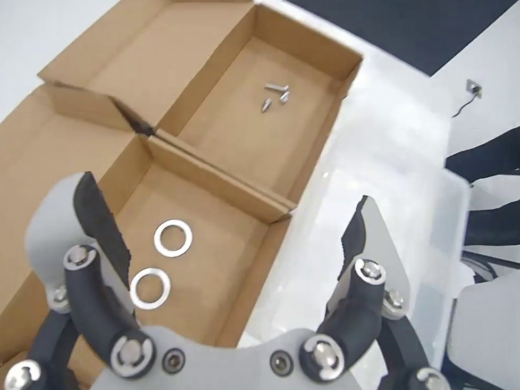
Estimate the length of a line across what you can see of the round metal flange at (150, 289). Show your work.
Physical size ~ 5.1 cm
Endpoints: (150, 267), (150, 309)
Apparent size = 309 - 267 = 42 px
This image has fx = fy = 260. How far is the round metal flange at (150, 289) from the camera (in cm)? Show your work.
Depth = focal length * physical size / apparent size = 260 * 5.1 / 42 = 31.6 cm
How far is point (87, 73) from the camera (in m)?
0.446
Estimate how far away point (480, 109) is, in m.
1.561
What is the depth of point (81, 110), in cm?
37.1
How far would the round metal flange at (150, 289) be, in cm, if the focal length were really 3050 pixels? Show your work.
Depth = focal length * physical size / apparent size = 3050 * 5.1 / 42 = 370.4 cm
